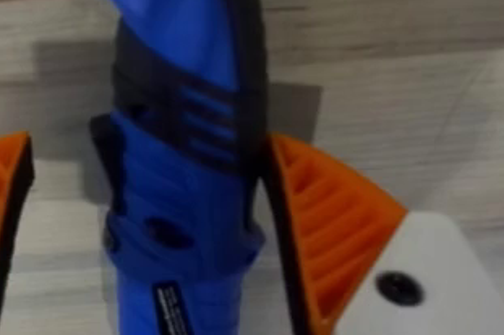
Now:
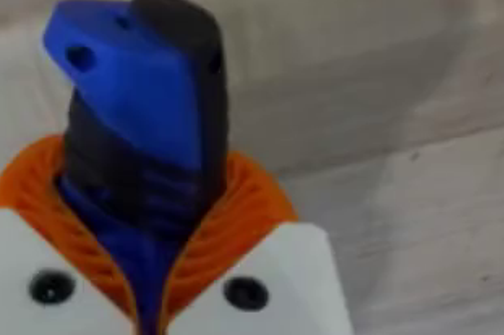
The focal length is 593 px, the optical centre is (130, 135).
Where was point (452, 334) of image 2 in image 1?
[492, 257]
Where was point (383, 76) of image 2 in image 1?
out of view
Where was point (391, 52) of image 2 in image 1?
out of view
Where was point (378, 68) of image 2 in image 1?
out of view
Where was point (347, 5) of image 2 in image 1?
out of view
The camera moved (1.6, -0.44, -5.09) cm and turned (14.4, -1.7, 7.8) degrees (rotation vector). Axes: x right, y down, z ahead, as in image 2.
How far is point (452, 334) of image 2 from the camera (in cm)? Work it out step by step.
Same point in image 1: (492, 257)
Lens distortion: small
Corrected for the turn = (492, 257) rotated by (-14.4, 1.7, -7.8) degrees = (572, 369)
Parallax in x = 572 - 452 = 120 px
Pixels from centre = 572 - 130 = 442 px
Depth = (focal length * move right - pixels from centre * move ahead) / parallax = (593 * 1.6 - 442 * (-5.09)) / 120 = (948.8 - (-2249.78)) / 120 = 3198.58 / 120 = 26.7 cm
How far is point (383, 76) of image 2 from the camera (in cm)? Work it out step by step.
Same point in image 1: out of view, so can't triangulate
Estimated depth: about 21.9 cm
